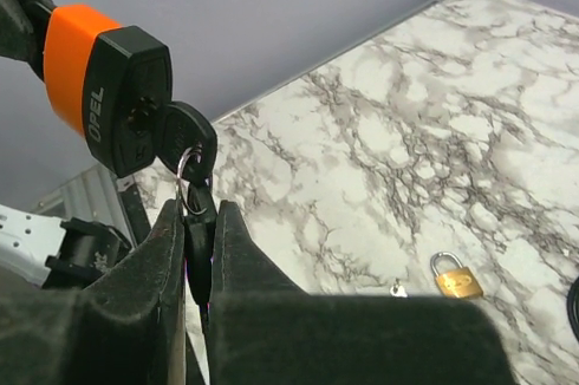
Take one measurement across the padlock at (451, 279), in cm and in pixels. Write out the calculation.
Real size ≈ 3.7 cm
Edges: (439, 288), (467, 268)
Size in pixels = sqrt((467 - 439)^2 + (288 - 268)^2) = 34 px
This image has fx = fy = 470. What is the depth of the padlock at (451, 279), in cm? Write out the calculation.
Distance = focal length * real size / size in pixels = 470 * 3.7 / 34 = 51.1 cm
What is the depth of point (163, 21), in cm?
71.1
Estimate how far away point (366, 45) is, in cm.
80.9
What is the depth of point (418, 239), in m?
0.54
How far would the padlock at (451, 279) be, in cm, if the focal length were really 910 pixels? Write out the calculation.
Distance = focal length * real size / size in pixels = 910 * 3.7 / 34 = 99.0 cm
